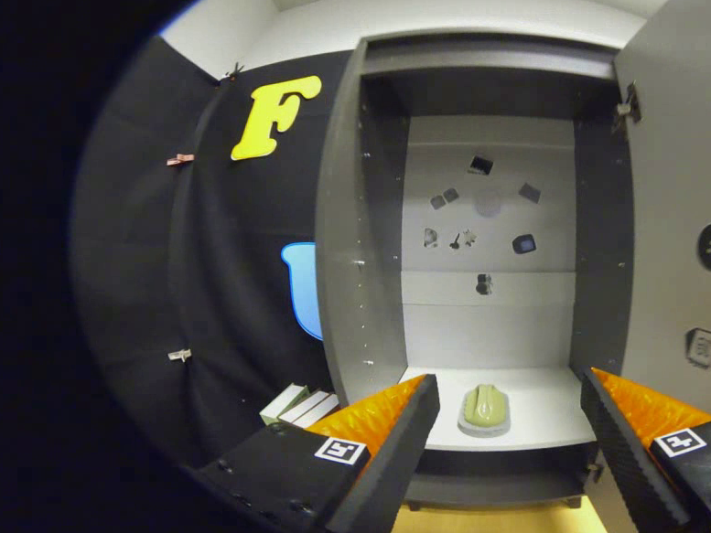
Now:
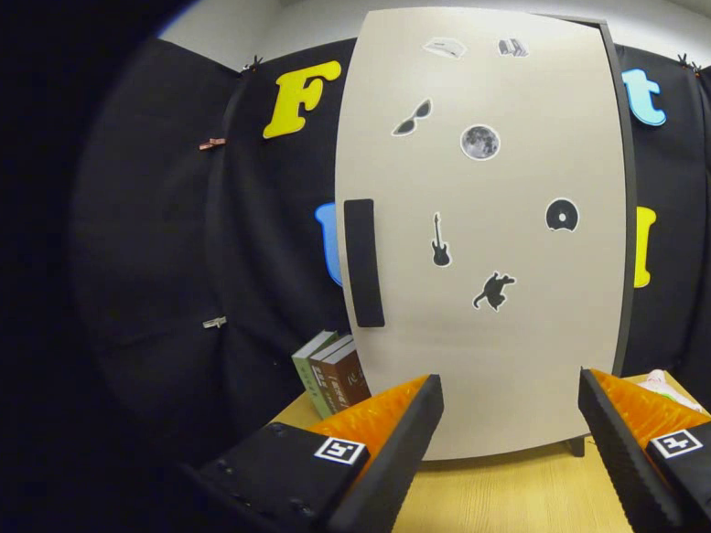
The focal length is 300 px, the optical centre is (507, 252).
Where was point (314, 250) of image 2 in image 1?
[280, 292]
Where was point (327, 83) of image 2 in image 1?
[304, 101]
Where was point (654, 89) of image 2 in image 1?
hidden
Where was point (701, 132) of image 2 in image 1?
hidden
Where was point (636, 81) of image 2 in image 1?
hidden
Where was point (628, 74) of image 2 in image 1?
hidden
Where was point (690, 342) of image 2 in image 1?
hidden
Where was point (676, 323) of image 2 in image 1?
hidden
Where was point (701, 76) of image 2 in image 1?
hidden
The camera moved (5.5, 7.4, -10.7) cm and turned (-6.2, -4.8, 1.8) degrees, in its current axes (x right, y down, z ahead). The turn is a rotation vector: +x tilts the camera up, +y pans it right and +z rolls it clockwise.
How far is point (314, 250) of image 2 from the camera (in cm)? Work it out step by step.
In image 1: (280, 292)
Lens distortion: too large to triangulate
Estimated depth: about 70.3 cm
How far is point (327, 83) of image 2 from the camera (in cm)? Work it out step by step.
In image 1: (304, 101)
Lens distortion: too large to triangulate
Estimated depth: about 59.8 cm
